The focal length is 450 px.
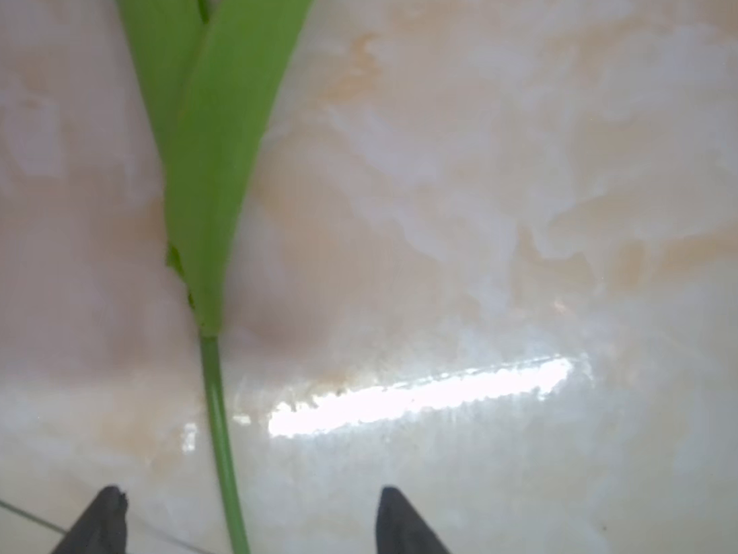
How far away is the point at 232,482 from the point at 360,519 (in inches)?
1.53

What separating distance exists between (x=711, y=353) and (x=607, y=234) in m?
0.04

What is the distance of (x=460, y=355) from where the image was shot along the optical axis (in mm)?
130

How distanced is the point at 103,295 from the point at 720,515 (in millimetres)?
183

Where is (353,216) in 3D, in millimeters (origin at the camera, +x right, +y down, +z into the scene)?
(-5, -14, 111)

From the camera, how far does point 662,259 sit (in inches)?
5.29

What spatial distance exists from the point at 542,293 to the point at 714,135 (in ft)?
0.16

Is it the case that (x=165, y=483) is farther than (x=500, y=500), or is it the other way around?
(x=500, y=500)

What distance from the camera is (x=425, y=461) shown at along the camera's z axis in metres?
0.14

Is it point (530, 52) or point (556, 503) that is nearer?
point (530, 52)

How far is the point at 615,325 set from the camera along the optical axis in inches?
5.41

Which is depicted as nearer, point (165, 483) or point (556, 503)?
point (165, 483)

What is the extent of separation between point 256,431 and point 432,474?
51mm

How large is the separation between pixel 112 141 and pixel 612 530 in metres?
0.17

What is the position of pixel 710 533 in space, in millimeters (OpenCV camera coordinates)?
(94, 69, 166)

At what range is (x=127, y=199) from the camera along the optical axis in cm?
9.6

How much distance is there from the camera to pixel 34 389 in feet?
0.34

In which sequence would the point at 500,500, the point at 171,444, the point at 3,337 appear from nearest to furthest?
the point at 3,337 → the point at 171,444 → the point at 500,500

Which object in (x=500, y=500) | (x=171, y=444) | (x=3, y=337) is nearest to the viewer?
(x=3, y=337)

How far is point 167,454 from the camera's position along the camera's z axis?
11.8cm

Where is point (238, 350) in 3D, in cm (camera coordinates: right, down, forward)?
(-3.4, 1.8, 11.4)

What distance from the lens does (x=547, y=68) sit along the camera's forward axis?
0.371ft

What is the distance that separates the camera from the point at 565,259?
0.13m
